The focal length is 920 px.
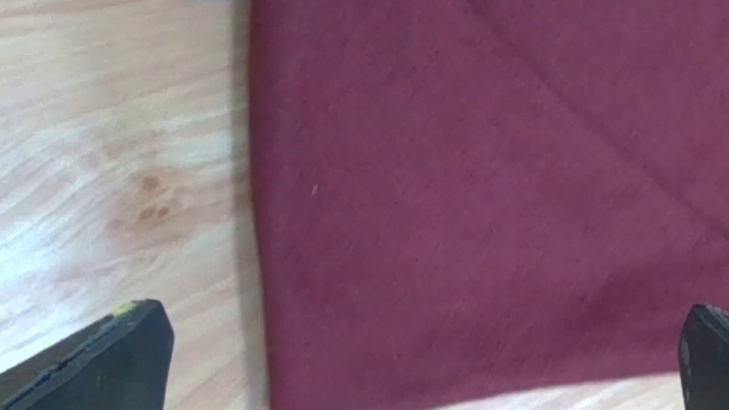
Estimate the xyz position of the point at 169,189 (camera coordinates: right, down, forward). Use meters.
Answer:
(-0.070, -0.006, 0.340)

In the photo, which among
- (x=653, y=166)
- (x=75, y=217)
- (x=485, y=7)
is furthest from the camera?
(x=653, y=166)

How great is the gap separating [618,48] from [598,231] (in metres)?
0.077

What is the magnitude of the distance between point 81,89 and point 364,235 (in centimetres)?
11.6

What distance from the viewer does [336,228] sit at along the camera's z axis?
35.4 cm

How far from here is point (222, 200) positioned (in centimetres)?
34.4

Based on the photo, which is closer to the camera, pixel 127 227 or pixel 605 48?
pixel 127 227

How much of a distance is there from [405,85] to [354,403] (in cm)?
12.6

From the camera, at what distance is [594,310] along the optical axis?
38.0cm

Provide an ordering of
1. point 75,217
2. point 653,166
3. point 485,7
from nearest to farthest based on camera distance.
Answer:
point 75,217, point 485,7, point 653,166

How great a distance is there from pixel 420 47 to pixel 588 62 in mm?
72

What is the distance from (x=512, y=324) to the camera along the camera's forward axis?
1.224ft

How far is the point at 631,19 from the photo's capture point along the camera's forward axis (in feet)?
1.224

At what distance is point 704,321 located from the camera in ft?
0.438

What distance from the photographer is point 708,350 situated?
0.428ft

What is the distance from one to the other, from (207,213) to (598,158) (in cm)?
16.0

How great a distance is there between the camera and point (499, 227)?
0.369 meters

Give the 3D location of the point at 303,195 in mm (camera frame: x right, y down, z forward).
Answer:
(-22, -4, 350)

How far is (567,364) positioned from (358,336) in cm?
9.1

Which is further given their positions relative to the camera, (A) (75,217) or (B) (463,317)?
(B) (463,317)

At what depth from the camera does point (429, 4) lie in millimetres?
352

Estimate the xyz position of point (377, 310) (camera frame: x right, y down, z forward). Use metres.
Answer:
(0.006, 0.042, 0.361)

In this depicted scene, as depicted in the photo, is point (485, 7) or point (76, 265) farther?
point (485, 7)
